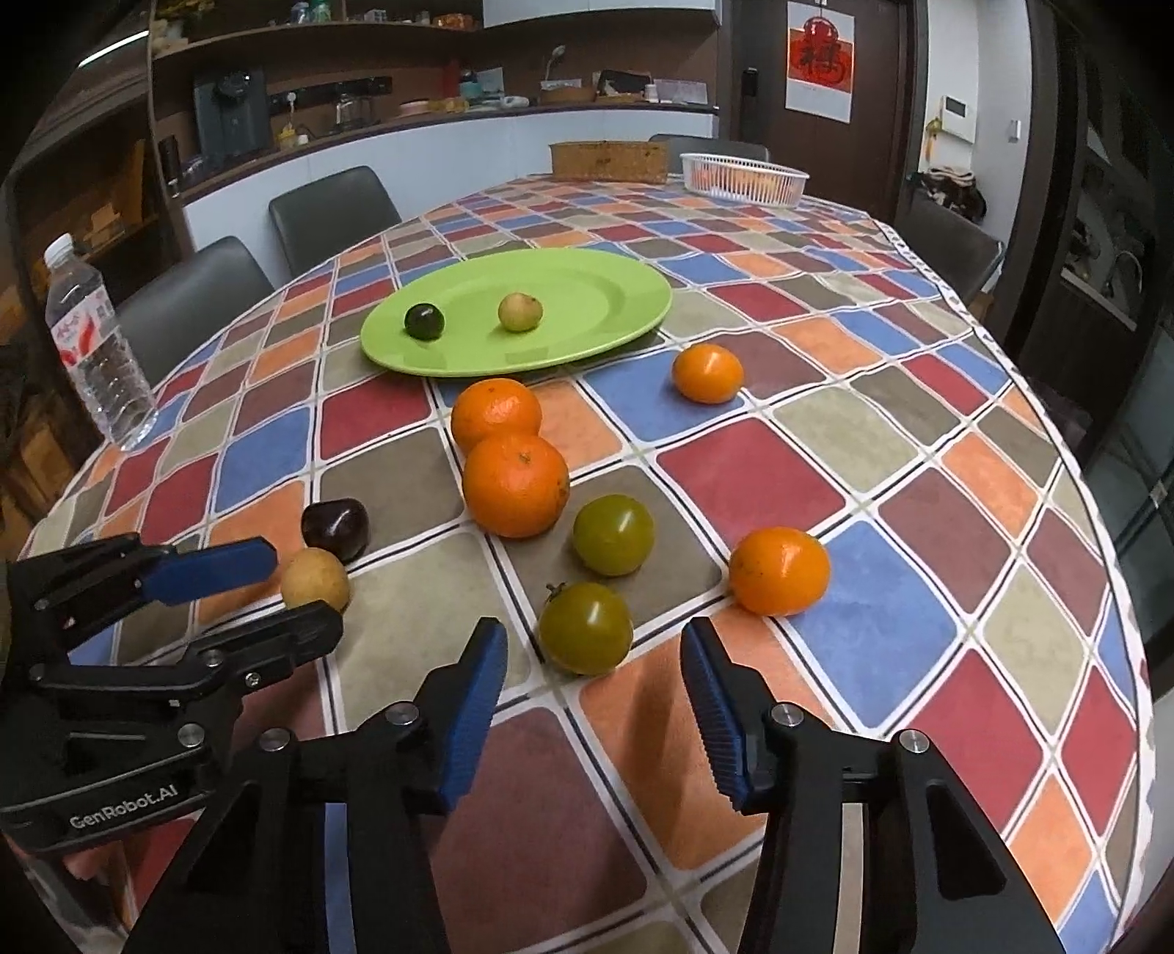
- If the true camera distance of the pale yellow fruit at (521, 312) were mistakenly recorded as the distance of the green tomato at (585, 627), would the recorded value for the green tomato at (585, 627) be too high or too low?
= too high
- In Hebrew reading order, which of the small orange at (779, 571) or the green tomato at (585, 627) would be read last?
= the green tomato
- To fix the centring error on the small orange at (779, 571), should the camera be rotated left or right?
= right
